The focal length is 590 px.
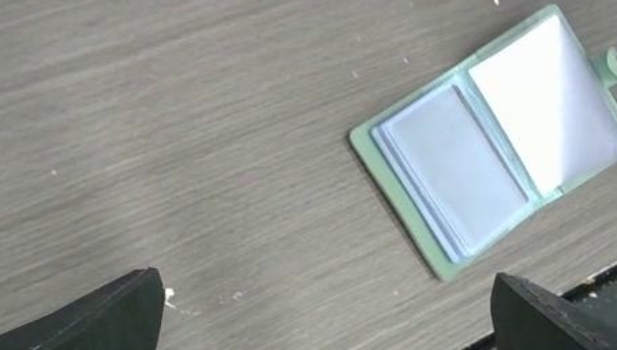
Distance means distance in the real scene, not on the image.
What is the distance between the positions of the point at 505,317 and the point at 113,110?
246 mm

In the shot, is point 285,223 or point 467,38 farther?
point 467,38

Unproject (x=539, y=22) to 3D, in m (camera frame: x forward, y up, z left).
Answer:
(0.344, 0.089, -0.136)

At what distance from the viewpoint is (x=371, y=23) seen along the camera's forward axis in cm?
36.3

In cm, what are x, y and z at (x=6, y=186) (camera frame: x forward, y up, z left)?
(30.0, -0.6, 15.0)

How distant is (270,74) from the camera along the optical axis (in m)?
0.342

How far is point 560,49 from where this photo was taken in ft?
1.118

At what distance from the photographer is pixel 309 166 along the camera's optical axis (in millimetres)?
338

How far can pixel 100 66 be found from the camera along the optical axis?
321 mm

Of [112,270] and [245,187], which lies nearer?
[112,270]

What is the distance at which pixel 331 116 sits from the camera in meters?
0.346

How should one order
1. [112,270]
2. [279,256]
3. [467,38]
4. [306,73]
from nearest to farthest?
[112,270] → [279,256] → [306,73] → [467,38]

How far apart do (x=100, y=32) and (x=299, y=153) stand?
12.5cm

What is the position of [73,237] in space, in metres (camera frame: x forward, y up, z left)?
(0.303, -0.032, 0.119)

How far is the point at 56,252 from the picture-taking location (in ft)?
0.983

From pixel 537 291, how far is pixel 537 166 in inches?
9.94

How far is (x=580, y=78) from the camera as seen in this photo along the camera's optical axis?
33.9cm

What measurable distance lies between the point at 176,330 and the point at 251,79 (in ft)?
0.468

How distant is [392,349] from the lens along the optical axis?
1.082 ft

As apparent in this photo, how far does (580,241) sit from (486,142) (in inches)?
3.73

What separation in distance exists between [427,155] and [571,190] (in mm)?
110

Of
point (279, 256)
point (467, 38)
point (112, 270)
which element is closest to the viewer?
point (112, 270)

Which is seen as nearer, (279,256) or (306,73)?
(279,256)
